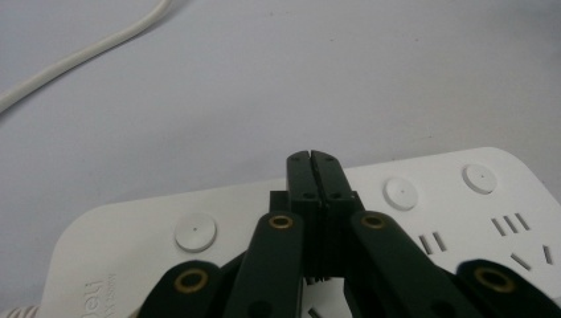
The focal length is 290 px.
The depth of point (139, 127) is 16.3 cm.
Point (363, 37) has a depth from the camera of 24.3 cm.
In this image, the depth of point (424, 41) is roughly 25.0 cm.
